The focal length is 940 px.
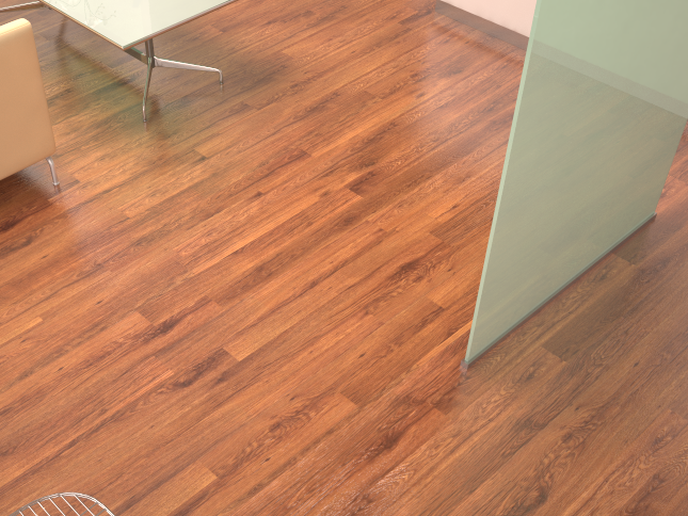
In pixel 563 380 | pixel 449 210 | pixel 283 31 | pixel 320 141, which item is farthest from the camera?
pixel 283 31

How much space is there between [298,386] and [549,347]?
997mm

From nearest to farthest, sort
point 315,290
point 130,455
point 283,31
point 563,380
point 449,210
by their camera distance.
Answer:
point 130,455 → point 563,380 → point 315,290 → point 449,210 → point 283,31

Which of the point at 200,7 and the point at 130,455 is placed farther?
the point at 200,7

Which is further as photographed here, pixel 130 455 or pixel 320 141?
pixel 320 141

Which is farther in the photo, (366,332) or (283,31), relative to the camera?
(283,31)

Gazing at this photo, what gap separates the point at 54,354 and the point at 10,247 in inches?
28.1

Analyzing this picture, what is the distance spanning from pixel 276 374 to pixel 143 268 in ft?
2.75

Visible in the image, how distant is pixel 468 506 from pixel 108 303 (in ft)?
5.46

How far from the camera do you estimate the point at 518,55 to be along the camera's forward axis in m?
5.42

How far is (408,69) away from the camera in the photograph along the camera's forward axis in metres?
5.28

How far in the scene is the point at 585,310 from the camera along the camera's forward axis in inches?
153

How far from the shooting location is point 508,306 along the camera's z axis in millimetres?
3611

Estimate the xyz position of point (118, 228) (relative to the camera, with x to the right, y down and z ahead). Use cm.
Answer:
(-100, -13, 416)

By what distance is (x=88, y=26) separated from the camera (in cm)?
438

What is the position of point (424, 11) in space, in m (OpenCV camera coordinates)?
(0.46, -1.45, 5.80)

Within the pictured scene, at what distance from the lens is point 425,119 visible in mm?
4904

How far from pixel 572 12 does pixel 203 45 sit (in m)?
3.01

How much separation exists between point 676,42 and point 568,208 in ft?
2.22

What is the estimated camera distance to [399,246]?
13.6 ft

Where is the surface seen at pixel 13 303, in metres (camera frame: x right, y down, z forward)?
(-1.36, 0.18, 3.77)

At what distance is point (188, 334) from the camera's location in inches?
145

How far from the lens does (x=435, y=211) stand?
14.2 ft
